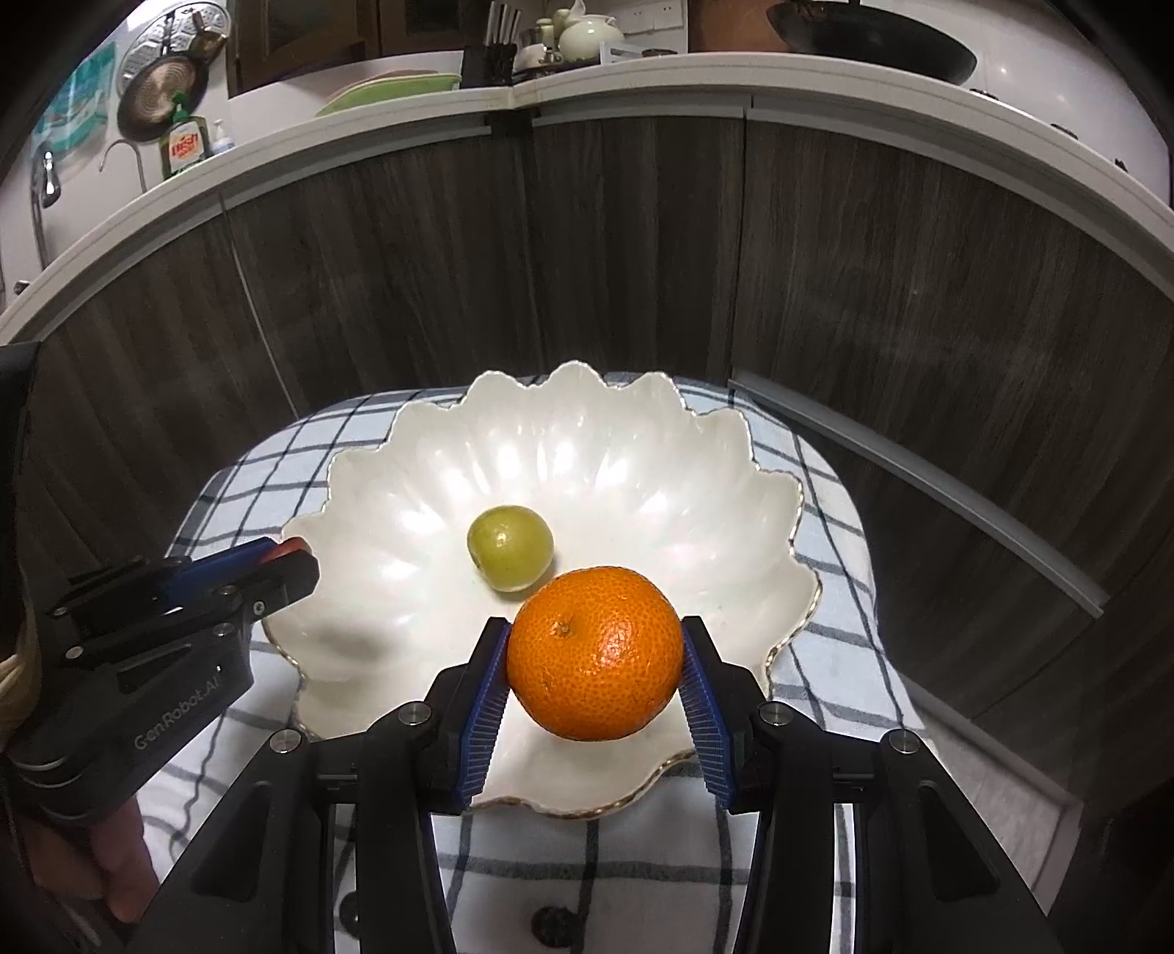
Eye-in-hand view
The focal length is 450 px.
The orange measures 4cm across.
